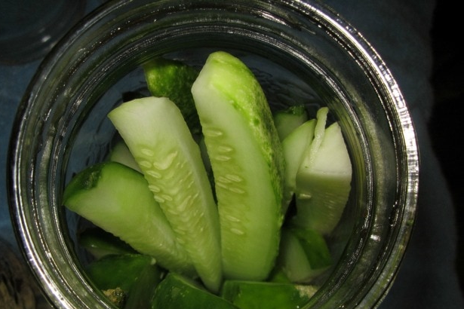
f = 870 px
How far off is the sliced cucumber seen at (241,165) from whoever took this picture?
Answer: 9.4 in from the camera.
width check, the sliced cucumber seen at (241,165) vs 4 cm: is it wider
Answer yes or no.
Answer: No
